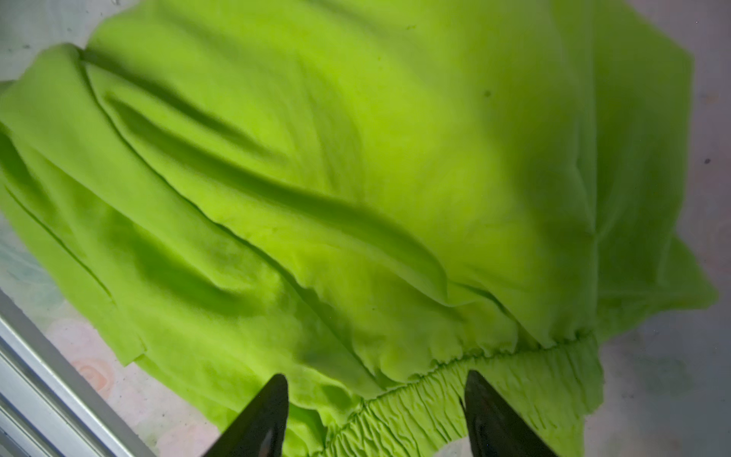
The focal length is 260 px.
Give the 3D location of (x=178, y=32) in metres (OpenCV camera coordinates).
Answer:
(-0.086, -0.085, 0.115)

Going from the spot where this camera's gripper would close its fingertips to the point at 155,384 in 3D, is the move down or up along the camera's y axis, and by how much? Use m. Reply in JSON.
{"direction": "down", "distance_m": 0.042}

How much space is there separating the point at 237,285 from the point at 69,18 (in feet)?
0.469

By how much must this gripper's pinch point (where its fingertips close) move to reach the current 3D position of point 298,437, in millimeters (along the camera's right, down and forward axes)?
(-44, 64, 64)

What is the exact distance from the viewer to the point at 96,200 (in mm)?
122

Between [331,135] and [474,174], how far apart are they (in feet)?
0.228

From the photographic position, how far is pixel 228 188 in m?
0.116

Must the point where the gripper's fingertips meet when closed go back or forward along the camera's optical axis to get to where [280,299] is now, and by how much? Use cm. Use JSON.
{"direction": "forward", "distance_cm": 3.8}

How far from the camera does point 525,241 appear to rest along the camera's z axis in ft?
0.430

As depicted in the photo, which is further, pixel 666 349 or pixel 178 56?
pixel 666 349

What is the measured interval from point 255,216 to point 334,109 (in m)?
0.059

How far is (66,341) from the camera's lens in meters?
0.164

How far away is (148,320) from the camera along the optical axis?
0.133 meters

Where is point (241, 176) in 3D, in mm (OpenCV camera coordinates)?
(-60, -26, 119)

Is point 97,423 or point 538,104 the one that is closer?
point 538,104

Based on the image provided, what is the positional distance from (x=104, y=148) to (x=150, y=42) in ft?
0.162

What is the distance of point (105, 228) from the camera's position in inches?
4.79

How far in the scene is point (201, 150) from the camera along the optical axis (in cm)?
11.8

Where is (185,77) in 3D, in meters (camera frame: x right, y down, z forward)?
(-0.084, -0.068, 0.116)

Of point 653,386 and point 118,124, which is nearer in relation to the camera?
point 118,124

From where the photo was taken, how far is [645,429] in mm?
187

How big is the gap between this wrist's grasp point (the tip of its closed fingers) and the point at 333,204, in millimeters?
75

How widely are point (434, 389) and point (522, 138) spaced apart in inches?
5.22

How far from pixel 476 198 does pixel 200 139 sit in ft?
0.433

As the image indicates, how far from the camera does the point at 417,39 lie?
11.1 centimetres
